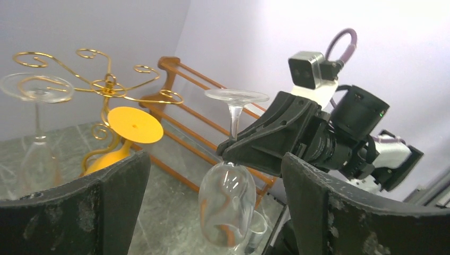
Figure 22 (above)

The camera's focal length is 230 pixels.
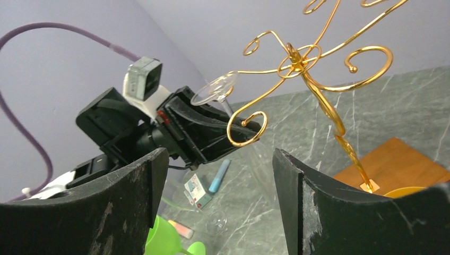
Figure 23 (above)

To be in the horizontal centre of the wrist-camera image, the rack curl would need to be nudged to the left.
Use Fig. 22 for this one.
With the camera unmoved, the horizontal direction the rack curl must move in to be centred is right.
